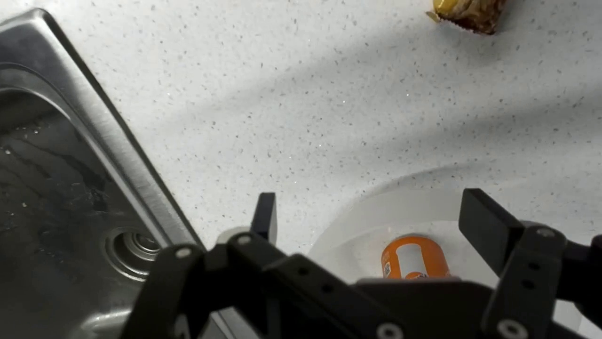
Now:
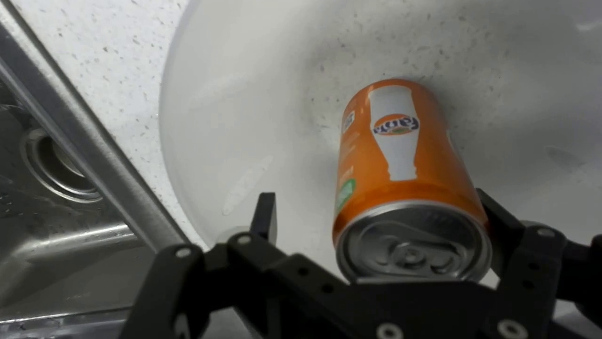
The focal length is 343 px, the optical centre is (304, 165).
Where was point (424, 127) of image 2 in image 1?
hidden
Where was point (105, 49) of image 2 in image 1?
[223, 216]
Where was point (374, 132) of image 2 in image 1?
hidden
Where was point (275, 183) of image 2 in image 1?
hidden
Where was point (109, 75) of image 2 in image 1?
[222, 229]
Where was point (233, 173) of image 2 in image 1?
hidden
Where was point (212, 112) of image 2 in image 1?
hidden
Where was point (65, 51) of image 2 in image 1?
[196, 216]
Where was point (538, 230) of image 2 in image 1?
on the gripper
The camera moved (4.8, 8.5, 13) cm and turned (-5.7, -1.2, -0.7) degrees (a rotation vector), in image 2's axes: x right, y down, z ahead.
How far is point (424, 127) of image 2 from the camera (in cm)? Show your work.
Match in image 1: hidden, so can't triangulate
Estimated depth ≈ 14.8 cm
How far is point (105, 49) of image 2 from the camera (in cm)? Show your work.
Match in image 1: (223, 216)
Lens distortion: small
Without the rotation = (223, 216) rotated by (5.7, 1.2, 0.7) degrees = (231, 180)
Parallax in y = 180 - 49 = 131 px
Pixels from centre = 180 - 165 = 15 px
Depth = (focal length * move down - pixels from centre * move ahead) / parallax = (343 * 8.5 - 15 * 13) / 131 = (2915.5 - 195) / 131 = 2720.5 / 131 = 20.8 cm
